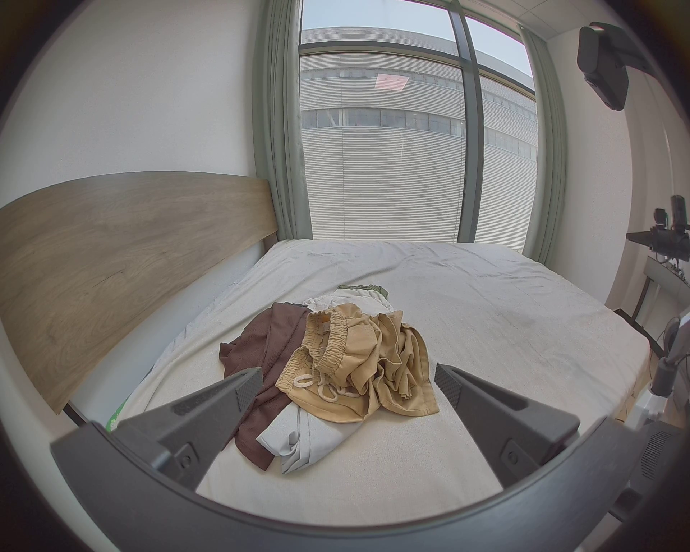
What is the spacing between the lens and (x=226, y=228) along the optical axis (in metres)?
0.752

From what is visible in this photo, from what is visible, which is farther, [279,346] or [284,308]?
[284,308]

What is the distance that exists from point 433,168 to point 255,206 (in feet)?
4.567

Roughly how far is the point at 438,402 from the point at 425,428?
0.206ft

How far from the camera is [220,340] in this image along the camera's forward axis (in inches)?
16.95

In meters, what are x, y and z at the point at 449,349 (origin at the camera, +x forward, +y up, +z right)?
(0.418, -0.186, 0.267)

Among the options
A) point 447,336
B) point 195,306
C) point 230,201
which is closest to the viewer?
point 447,336

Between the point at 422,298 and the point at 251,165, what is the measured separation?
1.344 metres

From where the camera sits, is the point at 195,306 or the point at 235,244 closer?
the point at 195,306

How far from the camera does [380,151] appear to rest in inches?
50.07

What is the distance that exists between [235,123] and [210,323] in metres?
1.154

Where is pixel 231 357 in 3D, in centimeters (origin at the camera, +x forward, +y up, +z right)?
(33.8, -17.3, -24.1)

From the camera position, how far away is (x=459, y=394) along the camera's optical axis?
0.070 meters

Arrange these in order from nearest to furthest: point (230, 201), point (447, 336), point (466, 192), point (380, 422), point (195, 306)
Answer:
point (380, 422), point (447, 336), point (195, 306), point (230, 201), point (466, 192)

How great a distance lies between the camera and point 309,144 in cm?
124.4

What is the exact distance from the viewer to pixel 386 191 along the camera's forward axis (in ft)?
4.563

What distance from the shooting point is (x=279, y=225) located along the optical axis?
1345 millimetres

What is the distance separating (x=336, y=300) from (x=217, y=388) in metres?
0.513

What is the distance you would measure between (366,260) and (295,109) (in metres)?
1.137

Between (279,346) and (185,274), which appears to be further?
(185,274)

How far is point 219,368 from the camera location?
34.8 centimetres

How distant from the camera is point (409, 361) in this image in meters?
0.322

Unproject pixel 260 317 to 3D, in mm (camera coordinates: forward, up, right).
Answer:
(448, -105, -217)
